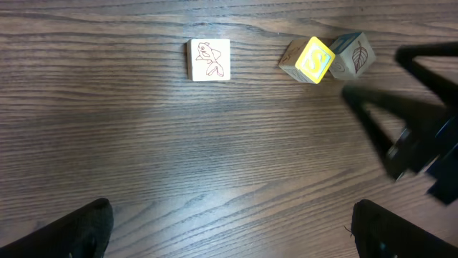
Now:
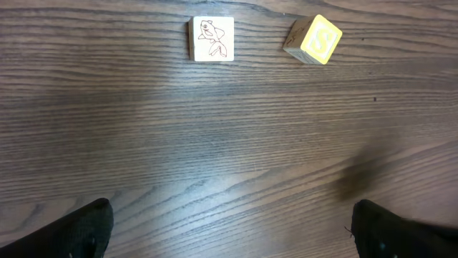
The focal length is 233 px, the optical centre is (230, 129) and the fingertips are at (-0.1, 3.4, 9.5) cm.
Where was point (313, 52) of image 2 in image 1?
[307, 71]
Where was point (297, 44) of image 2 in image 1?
[292, 63]
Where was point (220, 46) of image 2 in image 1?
[217, 66]
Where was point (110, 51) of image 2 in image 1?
[112, 71]
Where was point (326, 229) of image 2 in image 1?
[326, 241]
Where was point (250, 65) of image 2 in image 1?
[246, 82]
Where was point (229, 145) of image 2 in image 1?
[227, 160]
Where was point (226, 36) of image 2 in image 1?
[222, 56]
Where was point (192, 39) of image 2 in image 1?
[190, 60]
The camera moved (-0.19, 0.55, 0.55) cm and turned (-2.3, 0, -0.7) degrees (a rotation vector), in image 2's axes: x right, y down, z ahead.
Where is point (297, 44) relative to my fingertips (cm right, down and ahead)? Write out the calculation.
In image 1: (292, 63)
Lens distortion: small, but the point shifts too little to triangulate reliably
Estimated depth ≈ 18.9 cm
Right of the camera = (x - centre x) · depth / focal length = (297 - 230) · 18.9 / 233 = 5.4 cm
Down from the camera = (y - centre y) · depth / focal length = (44 - 129) · 18.9 / 233 = -6.9 cm
From the fingertips = (right, down, depth) - fingertips = (5.4, -6.9, 18.9) - (-0.1, 3.4, 9.5) = (5.5, -10.3, 9.4) cm
Between the fingers? no
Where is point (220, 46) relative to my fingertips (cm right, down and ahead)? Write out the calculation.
In image 1: (217, 66)
Lens distortion: small
Without the rotation = (217, 66) rotated by (2.3, 0, 0.7) degrees = (218, 56)
Disparity in y = 56 - 46 = 10 px
Pixels from centre = 56 - 129 = -73 px
Depth = (focal length · move down - pixels from centre · move ahead) / disparity = (233 · 0.55 - (-73) · 0.55) / 10 = (128.15 - (-40.15)) / 10 = 168.3 / 10 = 16.8 cm
Right of the camera = (x - centre x) · depth / focal length = (220 - 230) · 16.8 / 233 = -0.7 cm
Down from the camera = (y - centre y) · depth / focal length = (46 - 129) · 16.8 / 233 = -6.0 cm
From the fingertips = (right, down, depth) - fingertips = (-0.7, -6.0, 16.8) - (-0.1, 3.4, 9.5) = (-0.6, -9.4, 7.3) cm
Between the fingers? no
